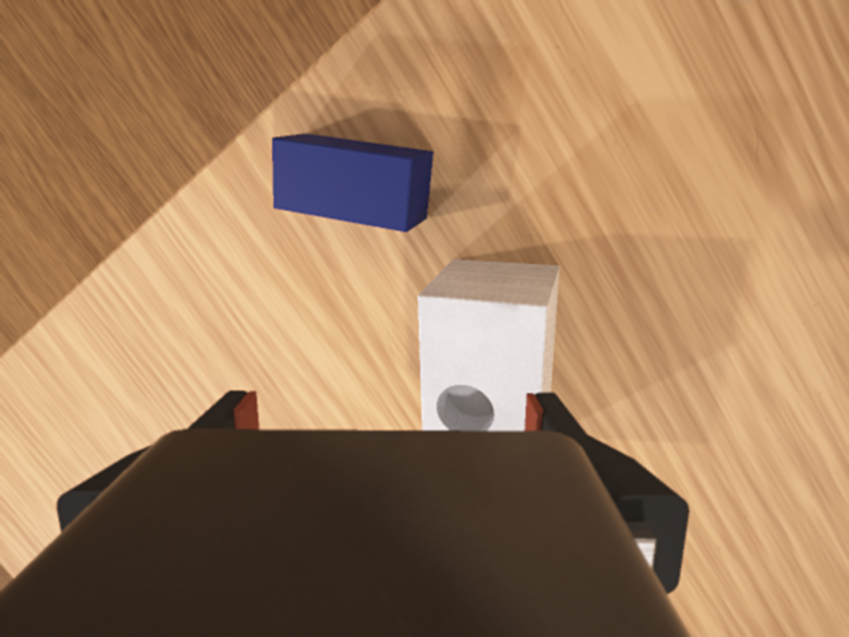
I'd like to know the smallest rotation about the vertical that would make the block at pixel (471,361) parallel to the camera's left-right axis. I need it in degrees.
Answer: Roughly 88°
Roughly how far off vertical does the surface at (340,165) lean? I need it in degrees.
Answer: Roughly 90°
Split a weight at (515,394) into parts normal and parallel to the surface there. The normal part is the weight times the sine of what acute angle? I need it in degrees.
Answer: Roughly 90°
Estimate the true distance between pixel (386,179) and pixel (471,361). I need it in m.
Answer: Roughly 0.080m
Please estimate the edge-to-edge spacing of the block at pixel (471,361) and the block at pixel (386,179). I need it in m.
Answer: Roughly 0.022m
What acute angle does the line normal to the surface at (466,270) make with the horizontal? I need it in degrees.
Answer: Roughly 0°
